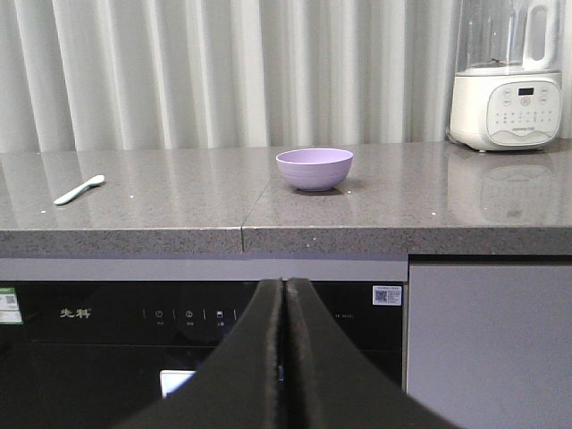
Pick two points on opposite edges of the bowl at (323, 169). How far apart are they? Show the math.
True span ≈ 11.6 cm
Opposite edges: (279, 169), (349, 169)
Apparent span = 349 - 279 = 70 px
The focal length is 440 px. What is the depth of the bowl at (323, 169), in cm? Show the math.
Depth = focal length * true span / apparent span = 440 * 11.6 / 70 = 72.9 cm
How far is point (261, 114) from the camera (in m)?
1.199
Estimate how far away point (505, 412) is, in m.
0.676
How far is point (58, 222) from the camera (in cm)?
67.1
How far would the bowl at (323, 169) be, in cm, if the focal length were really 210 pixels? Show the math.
Depth = focal length * true span / apparent span = 210 * 11.6 / 70 = 34.8 cm
